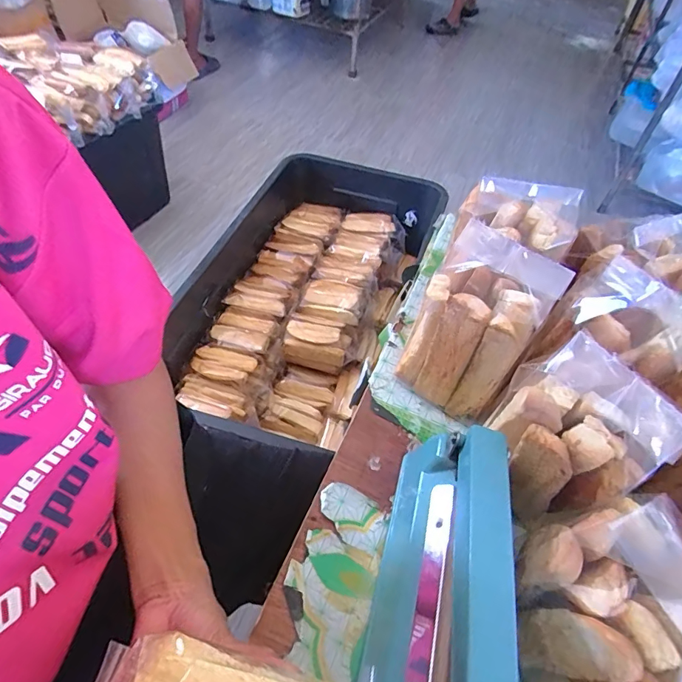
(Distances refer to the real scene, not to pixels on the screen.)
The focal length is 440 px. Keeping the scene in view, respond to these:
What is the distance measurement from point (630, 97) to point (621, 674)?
2.701 meters

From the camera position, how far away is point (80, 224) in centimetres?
24.2

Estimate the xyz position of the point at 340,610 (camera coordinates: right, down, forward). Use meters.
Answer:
(0.000, 0.221, 0.357)

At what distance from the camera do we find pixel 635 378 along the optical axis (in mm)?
303

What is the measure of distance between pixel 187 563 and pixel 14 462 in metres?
0.142

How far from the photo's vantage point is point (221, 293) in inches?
43.83

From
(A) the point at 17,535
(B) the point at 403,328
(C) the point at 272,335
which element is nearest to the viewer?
(A) the point at 17,535

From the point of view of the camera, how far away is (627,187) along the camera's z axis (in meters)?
1.960

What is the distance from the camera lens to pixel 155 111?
1526mm

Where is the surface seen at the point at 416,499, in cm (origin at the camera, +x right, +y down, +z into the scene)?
(6.3, 13.1, 36.1)

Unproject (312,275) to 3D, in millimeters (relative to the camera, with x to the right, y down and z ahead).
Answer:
(-75, -176, 1198)

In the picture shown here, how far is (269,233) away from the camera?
51.19 inches

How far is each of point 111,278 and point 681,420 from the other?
381 mm

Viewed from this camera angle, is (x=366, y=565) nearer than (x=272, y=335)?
Yes

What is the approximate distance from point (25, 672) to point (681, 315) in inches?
21.43

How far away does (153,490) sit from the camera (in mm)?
338

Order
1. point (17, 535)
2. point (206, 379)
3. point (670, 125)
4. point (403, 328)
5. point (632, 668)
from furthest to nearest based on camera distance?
1. point (670, 125)
2. point (206, 379)
3. point (403, 328)
4. point (17, 535)
5. point (632, 668)

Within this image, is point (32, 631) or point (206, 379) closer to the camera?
point (32, 631)

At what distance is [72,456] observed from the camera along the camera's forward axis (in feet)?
0.893

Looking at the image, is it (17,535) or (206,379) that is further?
(206,379)

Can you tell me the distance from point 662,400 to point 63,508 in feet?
1.313

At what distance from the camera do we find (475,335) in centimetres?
40.3

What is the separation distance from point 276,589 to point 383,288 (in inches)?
40.22
